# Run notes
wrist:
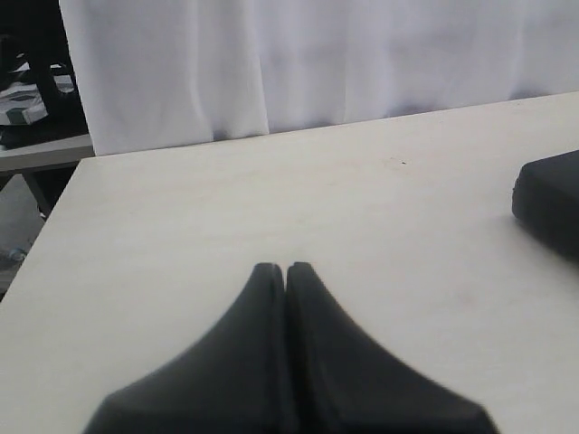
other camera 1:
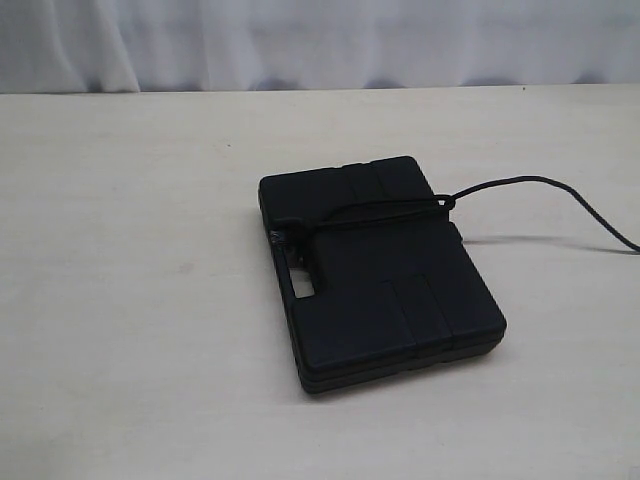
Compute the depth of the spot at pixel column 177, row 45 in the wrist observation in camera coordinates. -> The spot at pixel column 177, row 45 in the wrist observation is at a depth of 60.7 cm.
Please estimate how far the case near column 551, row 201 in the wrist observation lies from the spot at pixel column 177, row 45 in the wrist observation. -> Measured point to point, the case near column 551, row 201 in the wrist observation and the spot at pixel column 177, row 45 in the wrist observation are 48.3 cm apart.
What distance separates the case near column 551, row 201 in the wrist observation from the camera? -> The photo places the case near column 551, row 201 in the wrist observation at a depth of 40.2 cm.
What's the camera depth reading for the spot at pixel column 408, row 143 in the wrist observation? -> From where the picture was taken, the spot at pixel column 408, row 143 in the wrist observation is about 63.2 cm away.
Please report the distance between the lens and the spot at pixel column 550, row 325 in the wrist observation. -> The camera is separated from the spot at pixel column 550, row 325 in the wrist observation by 33.6 cm.
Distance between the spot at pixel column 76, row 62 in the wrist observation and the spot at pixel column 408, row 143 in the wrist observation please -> Straight-line distance, the spot at pixel column 76, row 62 in the wrist observation to the spot at pixel column 408, row 143 in the wrist observation: 46.8 cm.
